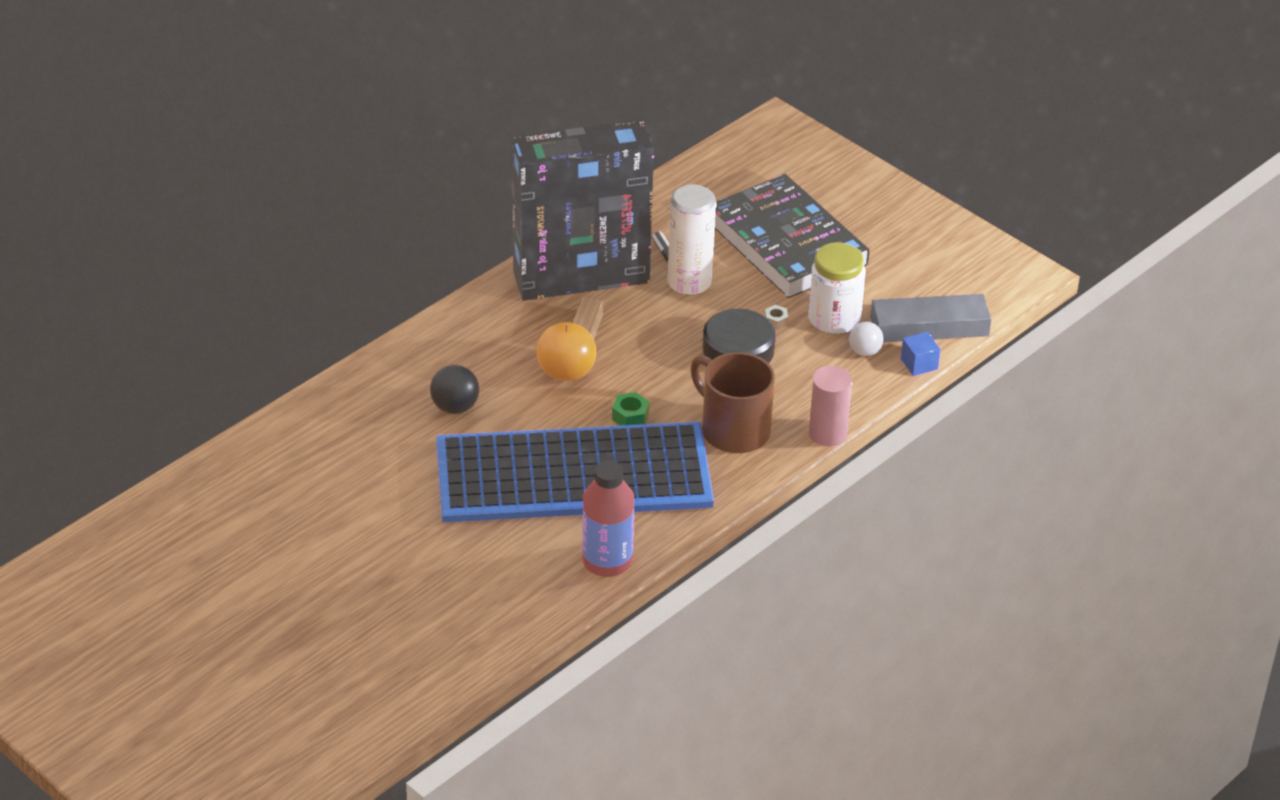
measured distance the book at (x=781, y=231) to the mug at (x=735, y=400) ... 38 cm
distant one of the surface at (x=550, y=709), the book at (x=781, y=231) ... The book at (x=781, y=231)
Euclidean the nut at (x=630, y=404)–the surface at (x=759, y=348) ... 17 cm
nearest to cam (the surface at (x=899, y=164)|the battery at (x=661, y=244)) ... The battery at (x=661, y=244)
